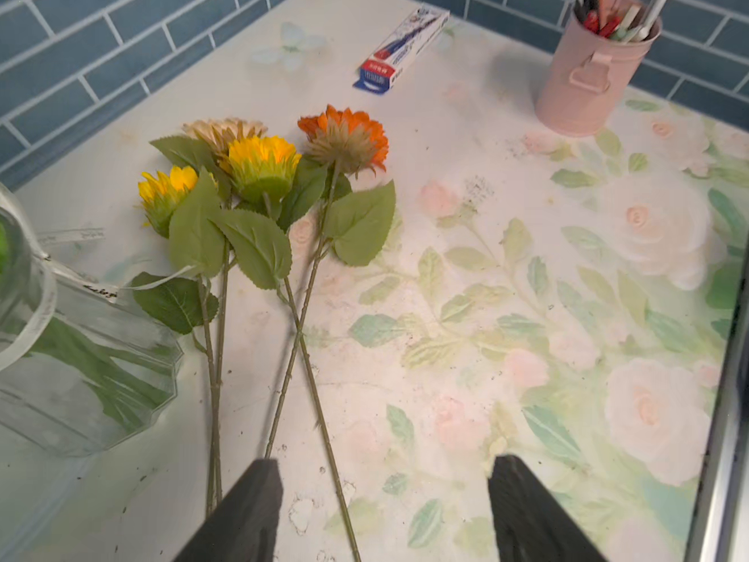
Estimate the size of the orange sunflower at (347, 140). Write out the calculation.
True size ≈ 8.6 cm
Opposite edges: (306, 133), (388, 147)
Size in the image = √((388 − 306)² + (147 − 133)²) = 83 px
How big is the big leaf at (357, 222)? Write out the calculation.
True size ≈ 7.7 cm
Opposite edges: (344, 261), (370, 188)
Size in the image = √((370 − 344)² + (261 − 188)²) = 77 px
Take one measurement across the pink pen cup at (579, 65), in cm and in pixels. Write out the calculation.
True size ≈ 8.7 cm
Opposite edges: (553, 56), (628, 82)
Size in the image = √((628 − 553)² + (82 − 56)²) = 79 px
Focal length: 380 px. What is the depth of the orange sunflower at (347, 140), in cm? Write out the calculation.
Distance = focal length × true size ÷ size in the image = 380 × 8.6 ÷ 83 = 39.4 cm
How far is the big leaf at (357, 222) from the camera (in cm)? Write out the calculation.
Distance = focal length × true size ÷ size in the image = 380 × 7.7 ÷ 77 = 38.0 cm
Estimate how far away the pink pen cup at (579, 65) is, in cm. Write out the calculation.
Distance = focal length × true size ÷ size in the image = 380 × 8.7 ÷ 79 = 41.8 cm
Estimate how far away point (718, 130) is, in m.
0.500
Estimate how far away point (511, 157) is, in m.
0.466
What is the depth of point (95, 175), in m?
0.434
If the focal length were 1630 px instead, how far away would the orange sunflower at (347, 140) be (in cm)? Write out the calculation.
Distance = focal length × true size ÷ size in the image = 1630 × 8.6 ÷ 83 = 168.9 cm
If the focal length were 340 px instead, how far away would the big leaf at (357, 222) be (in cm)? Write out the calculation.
Distance = focal length × true size ÷ size in the image = 340 × 7.7 ÷ 77 = 34.0 cm
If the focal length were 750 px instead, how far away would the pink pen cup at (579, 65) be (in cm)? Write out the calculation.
Distance = focal length × true size ÷ size in the image = 750 × 8.7 ÷ 79 = 82.6 cm
